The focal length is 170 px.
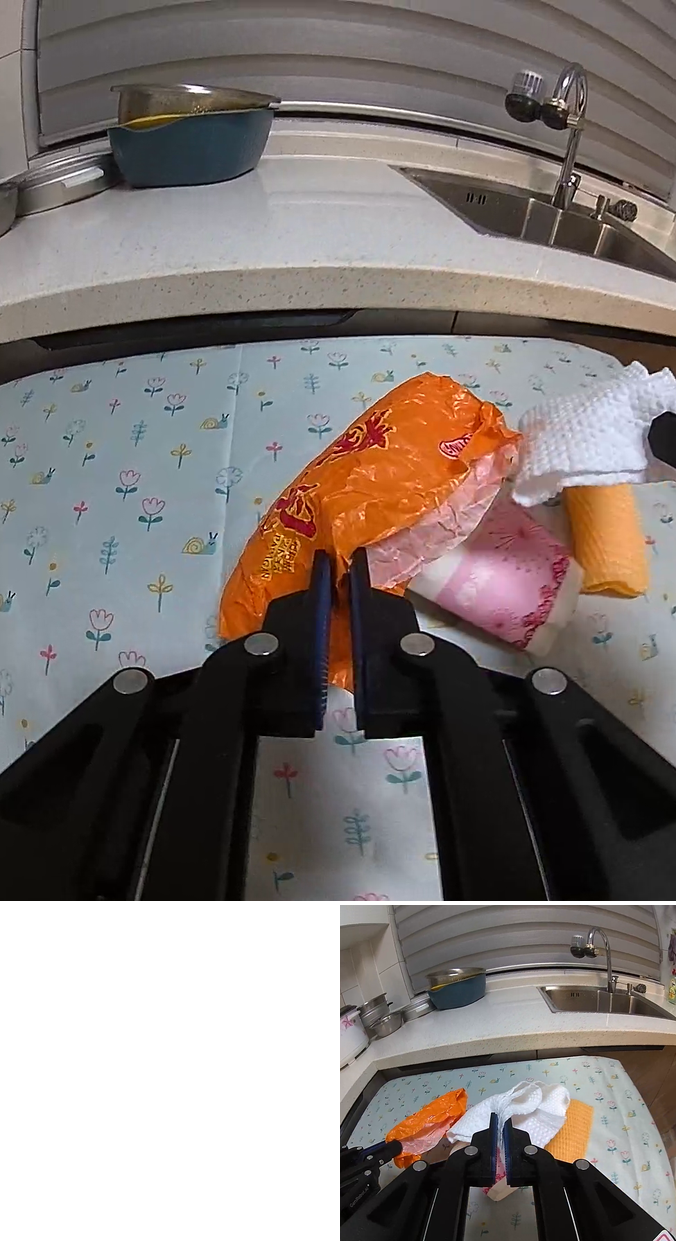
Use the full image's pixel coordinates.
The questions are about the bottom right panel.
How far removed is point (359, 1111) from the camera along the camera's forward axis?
12.98 inches

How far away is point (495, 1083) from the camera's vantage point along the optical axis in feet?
1.114

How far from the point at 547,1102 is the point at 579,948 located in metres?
0.627

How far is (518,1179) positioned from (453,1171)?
0.031m

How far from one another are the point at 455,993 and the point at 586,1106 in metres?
0.598

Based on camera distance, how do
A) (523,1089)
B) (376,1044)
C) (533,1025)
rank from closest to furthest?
(523,1089) → (533,1025) → (376,1044)

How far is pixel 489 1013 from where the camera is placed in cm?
49.1

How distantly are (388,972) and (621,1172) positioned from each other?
1.304 meters

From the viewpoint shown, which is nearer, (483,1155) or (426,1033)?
(483,1155)

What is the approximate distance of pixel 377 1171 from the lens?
91 mm

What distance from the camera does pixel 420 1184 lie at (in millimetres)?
52

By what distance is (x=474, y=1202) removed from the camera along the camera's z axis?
16.2 cm

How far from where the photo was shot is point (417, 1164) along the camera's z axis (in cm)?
6.4

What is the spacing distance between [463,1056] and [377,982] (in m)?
1.004

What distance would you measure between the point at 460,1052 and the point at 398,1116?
210 mm

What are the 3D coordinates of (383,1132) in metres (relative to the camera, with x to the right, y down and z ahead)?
(-0.274, 0.131, 0.272)

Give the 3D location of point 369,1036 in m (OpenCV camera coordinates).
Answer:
(-0.696, -0.194, 0.612)

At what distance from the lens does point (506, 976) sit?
2.539 feet

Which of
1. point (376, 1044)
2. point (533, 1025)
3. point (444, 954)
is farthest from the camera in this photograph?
point (444, 954)

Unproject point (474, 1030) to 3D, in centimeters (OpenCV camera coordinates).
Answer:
(-8.2, -10.8, 40.3)

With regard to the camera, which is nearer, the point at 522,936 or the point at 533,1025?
the point at 533,1025

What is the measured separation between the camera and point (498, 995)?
0.696 metres

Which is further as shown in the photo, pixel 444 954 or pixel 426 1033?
pixel 444 954
